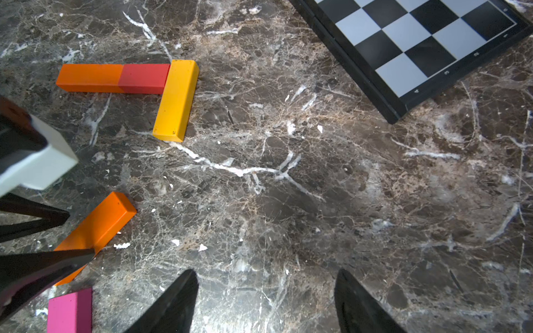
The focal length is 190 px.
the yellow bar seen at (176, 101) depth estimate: 8.2 inches.
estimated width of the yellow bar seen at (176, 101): 1.3 inches.
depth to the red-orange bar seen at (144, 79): 8.7 inches.
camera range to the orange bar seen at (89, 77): 9.1 inches.
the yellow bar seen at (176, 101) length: 3.7 inches.
